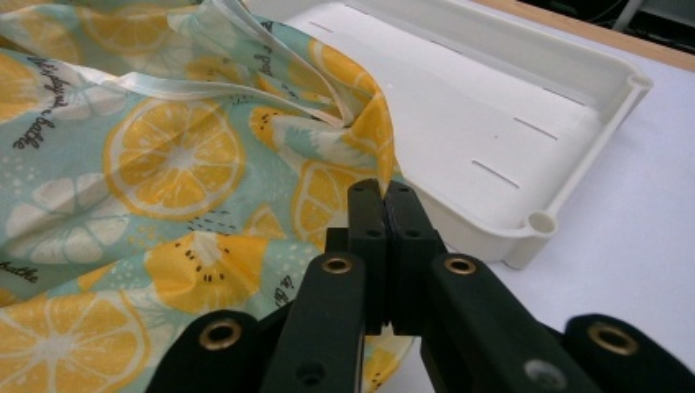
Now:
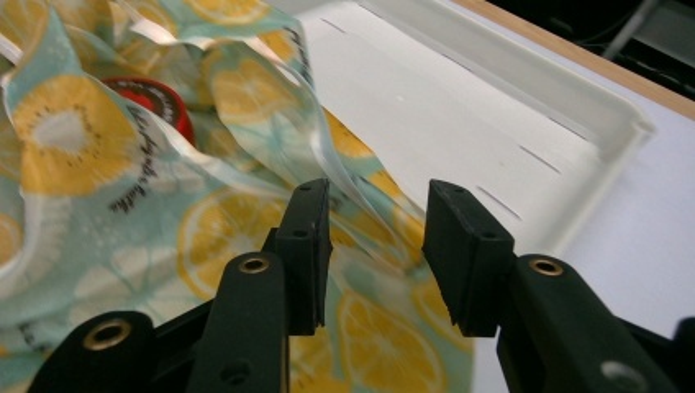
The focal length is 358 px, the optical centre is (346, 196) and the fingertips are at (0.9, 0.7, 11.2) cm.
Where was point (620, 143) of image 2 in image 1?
[617, 102]
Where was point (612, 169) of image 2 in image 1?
[607, 127]
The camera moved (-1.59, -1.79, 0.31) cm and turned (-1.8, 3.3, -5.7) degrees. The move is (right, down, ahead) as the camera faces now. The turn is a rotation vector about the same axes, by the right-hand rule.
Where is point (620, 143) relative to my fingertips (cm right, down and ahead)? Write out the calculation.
In image 1: (617, 102)
Lens distortion: small
With the camera's turn undone = (617, 102) rotated by (1.8, -3.3, 5.7) degrees = (596, 120)
Shift in x = 596 - 620 = -24 px
Pixels from centre = 596 - 346 = 250 px
Depth = (focal length * move right - pixels from centre * move ahead) / shift = (358 * (-1.59) - 250 * 0.31) / (-24) = (-569.22 - 77.5) / (-24) = -646.72 / (-24) = 26.9 cm
Right of the camera ≈ 20.8 cm
Down from the camera ≈ -4.0 cm
From the fingertips = (right, down, depth) - fingertips = (20.8, -4.0, 26.9) - (0.9, 0.7, 11.2) = (19.9, -4.7, 15.7) cm
Is that point where the fingertips would close? no
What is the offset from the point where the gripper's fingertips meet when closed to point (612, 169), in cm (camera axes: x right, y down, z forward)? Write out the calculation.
In image 1: (607, 127)
Lens distortion: small
With the camera's turn undone = (607, 127) rotated by (1.8, -3.3, 5.7) degrees = (584, 143)
Shift in x = 584 - 612 = -28 px
Pixels from centre = 584 - 346 = 238 px
Depth = (focal length * move right - pixels from centre * move ahead) / shift = (358 * (-1.59) - 238 * 0.31) / (-28) = (-569.22 - 73.78) / (-28) = -643 / (-28) = 23.0 cm
Right of the camera ≈ 17.3 cm
Down from the camera ≈ -1.7 cm
From the fingertips = (right, down, depth) - fingertips = (17.3, -1.7, 23.0) - (0.9, 0.7, 11.2) = (16.4, -2.4, 11.8) cm
Is that point where the fingertips would close? no
